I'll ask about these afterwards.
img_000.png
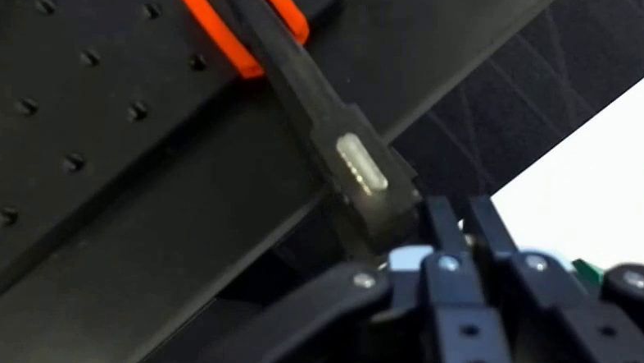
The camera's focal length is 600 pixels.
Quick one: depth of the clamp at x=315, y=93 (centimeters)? I'd say 17 cm.
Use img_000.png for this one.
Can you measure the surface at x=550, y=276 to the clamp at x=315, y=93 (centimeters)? roughly 8 cm
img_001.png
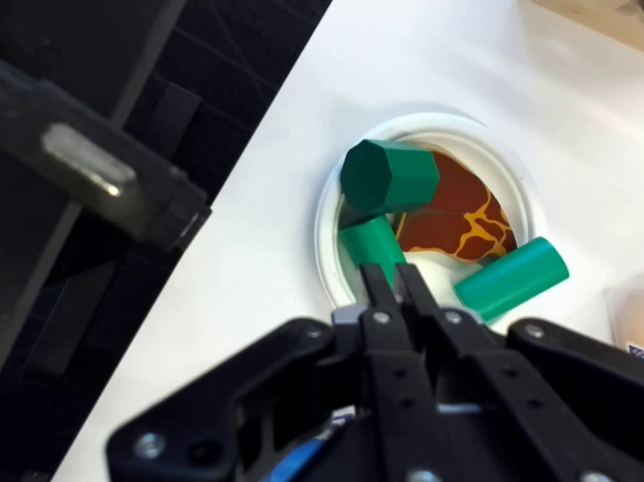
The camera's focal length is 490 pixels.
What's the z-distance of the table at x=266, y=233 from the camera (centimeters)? Maybe 30 cm.
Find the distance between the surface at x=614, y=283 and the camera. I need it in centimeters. It's about 36 cm away.
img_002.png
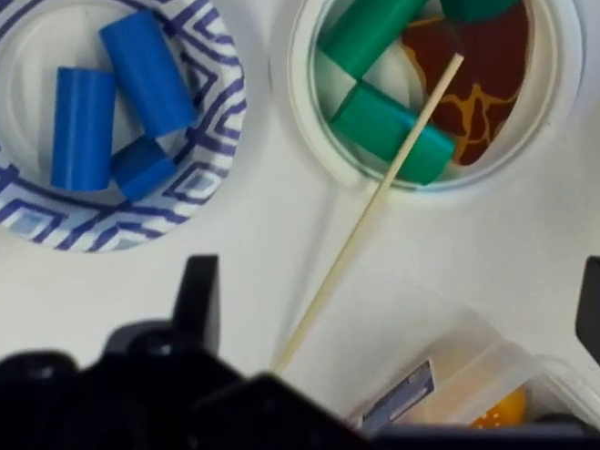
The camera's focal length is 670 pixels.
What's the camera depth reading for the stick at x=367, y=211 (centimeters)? Roughly 36 cm from the viewpoint.
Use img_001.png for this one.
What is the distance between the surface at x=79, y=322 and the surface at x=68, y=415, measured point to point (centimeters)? The distance is about 19 cm.
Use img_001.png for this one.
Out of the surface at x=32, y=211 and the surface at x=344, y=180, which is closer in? Closer: the surface at x=32, y=211
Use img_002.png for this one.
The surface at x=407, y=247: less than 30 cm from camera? No.
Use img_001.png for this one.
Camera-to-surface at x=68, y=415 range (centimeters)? Its depth is about 92 cm.
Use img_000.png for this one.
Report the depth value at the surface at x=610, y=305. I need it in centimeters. It's about 10 cm away.
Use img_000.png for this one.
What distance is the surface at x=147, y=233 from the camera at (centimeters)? Maybe 20 cm.
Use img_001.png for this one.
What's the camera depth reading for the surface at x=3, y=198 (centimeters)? 13 cm.
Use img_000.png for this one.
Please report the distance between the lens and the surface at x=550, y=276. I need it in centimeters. 12 cm from the camera.
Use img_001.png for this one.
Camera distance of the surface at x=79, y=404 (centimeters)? Close to 92 cm.
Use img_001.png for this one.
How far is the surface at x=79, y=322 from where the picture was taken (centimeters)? The camera is 90 cm from the surface at x=79, y=322.
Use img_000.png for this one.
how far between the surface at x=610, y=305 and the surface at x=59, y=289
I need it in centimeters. It's about 17 cm.
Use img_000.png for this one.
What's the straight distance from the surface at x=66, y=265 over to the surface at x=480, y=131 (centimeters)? Somewhere around 110 cm.
